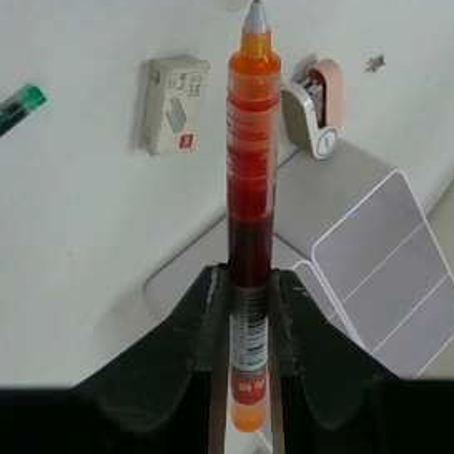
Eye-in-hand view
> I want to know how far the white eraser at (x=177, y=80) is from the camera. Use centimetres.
35.3 centimetres
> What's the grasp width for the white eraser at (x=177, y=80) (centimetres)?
3.1 centimetres
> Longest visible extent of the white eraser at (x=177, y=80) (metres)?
0.055 metres
